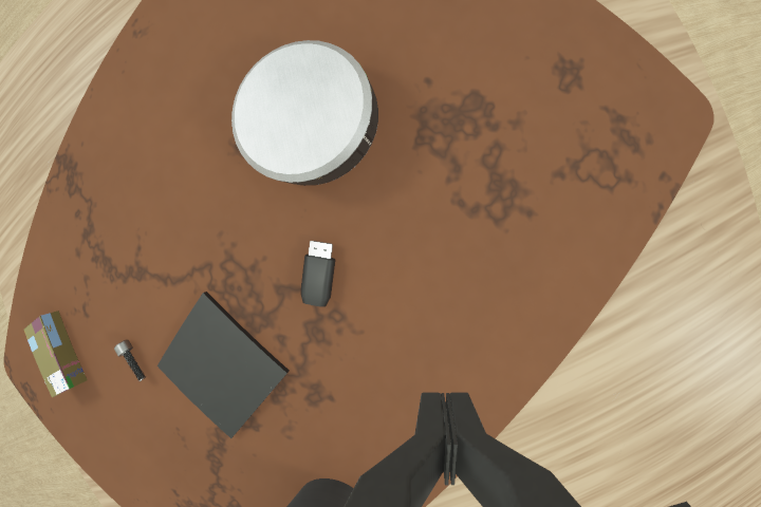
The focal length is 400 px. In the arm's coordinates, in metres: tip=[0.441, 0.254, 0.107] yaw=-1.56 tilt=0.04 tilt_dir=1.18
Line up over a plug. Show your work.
Plug: at (317, 274)
Where the gripper would land: (439, 320)
Error right in the image ≈ -0.075 m
Error up in the image ≈ 0.029 m
Image right, in the arm's axes = (cos(yaw), sin(yaw)) = (cos(-1.56), sin(-1.56)) = (0.011, -1.000)
Image up, in the arm's axes = (-sin(yaw), cos(yaw)) = (1.000, 0.011)
Move = error right · image right + error up · image up = -0.075 · (0.011, -1.000) + 0.029 · (1.000, 0.011) = (0.028, 0.075) m
New position = tip + move = (0.441, 0.254) + (0.028, 0.075) = (0.469, 0.329) m
Distance to move = √(0.028² + 0.075²) = 0.080 m
Lined up before the move (within 0.02 m)? 0.080 ≥ 0.02, so no
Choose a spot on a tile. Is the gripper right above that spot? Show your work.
Tile: at (220, 365)
Where the gripper would land: (439, 320)
Error right in the image ≈ -0.152 m
Error up in the image ≈ -0.040 m
Image right, in the arm's axes = (cos(yaw), sin(yaw)) = (cos(-1.56), sin(-1.56)) = (0.011, -1.000)
Image up, in the arm's axes = (-sin(yaw), cos(yaw)) = (1.000, 0.011)
Move = error right · image right + error up · image up = -0.152 · (0.011, -1.000) + (-0.040) · (1.000, 0.011) = (-0.042, 0.152) m
New position = tip + move = (0.441, 0.254) + (-0.042, 0.152) = (0.399, 0.406) m
Distance to move = √((-0.042)² + 0.152²) = 0.158 m
Lined up (within 0.02 m)? 0.158 ≥ 0.02, so no
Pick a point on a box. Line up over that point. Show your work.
Box: at (54, 353)
Where the gripper would land: (439, 320)
Error right in the image ≈ -0.330 m
Error up in the image ≈ -0.049 m
Image right, in the arm's axes = (cos(yaw), sin(yaw)) = (cos(-1.56), sin(-1.56)) = (0.011, -1.000)
Image up, in the arm's axes = (-sin(yaw), cos(yaw)) = (1.000, 0.011)
Move = error right · image right + error up · image up = -0.330 · (0.011, -1.000) + (-0.049) · (1.000, 0.011) = (-0.053, 0.329) m
New position = tip + move = (0.441, 0.254) + (-0.053, 0.329) = (0.388, 0.583) m
Distance to move = √((-0.053)² + 0.329²) = 0.333 m
Lined up before the move (within 0.02 m)? 0.333 ≥ 0.02, so no
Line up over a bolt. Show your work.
Bolt: at (130, 358)
Where the gripper would land: (439, 320)
Error right in the image ≈ -0.240 m
Error up in the image ≈ -0.045 m
Image right, in the arm's axes = (cos(yaw), sin(yaw)) = (cos(-1.56), sin(-1.56)) = (0.011, -1.000)
Image up, in the arm's axes = (-sin(yaw), cos(yaw)) = (1.000, 0.011)
Move = error right · image right + error up · image up = -0.240 · (0.011, -1.000) + (-0.045) · (1.000, 0.011) = (-0.048, 0.240) m
New position = tip + move = (0.441, 0.254) + (-0.048, 0.240) = (0.393, 0.494) m
Distance to move = √((-0.048)² + 0.240²) = 0.245 m
Lined up before the move (within 0.02 m)? 0.245 ≥ 0.02, so no
